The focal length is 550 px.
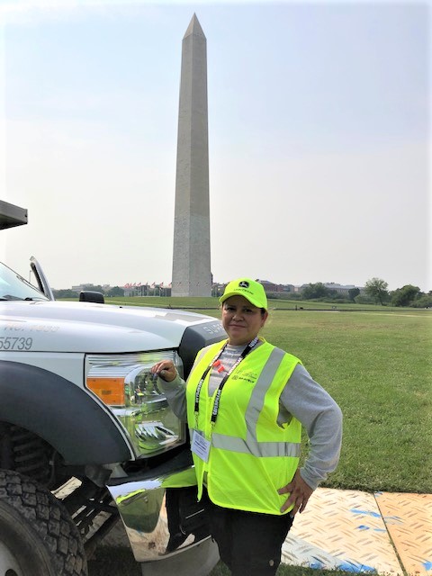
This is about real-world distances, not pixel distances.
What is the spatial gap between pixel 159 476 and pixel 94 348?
22.9 inches

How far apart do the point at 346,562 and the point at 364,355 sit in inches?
371

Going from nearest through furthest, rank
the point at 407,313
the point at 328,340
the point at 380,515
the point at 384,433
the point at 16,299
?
1. the point at 16,299
2. the point at 380,515
3. the point at 384,433
4. the point at 328,340
5. the point at 407,313

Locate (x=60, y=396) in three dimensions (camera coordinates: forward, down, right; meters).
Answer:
(2.12, 0.42, -0.60)

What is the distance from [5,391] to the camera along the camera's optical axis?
2.12m

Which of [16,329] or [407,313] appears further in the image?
[407,313]

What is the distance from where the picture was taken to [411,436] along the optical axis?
585 centimetres

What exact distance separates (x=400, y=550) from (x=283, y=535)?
5.50ft

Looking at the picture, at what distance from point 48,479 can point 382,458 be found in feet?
11.8

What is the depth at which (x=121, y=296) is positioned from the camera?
45.1 ft

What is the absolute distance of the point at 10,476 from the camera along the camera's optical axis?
85.0 inches

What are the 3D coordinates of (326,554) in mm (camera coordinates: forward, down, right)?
(3330, 1630, 673)

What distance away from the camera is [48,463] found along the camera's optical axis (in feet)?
7.97

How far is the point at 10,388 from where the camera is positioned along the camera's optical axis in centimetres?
213

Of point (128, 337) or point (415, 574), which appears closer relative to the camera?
point (128, 337)

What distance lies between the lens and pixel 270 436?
2092 millimetres

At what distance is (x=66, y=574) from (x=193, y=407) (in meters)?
0.78

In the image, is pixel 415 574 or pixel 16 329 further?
pixel 415 574

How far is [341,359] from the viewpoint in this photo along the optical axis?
1159cm

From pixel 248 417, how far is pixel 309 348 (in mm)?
11636

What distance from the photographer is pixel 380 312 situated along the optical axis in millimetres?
39875

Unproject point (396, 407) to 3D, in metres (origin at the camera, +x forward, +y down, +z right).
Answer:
(7.24, 1.58, 2.40)

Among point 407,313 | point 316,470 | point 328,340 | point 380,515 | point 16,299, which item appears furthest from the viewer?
point 407,313
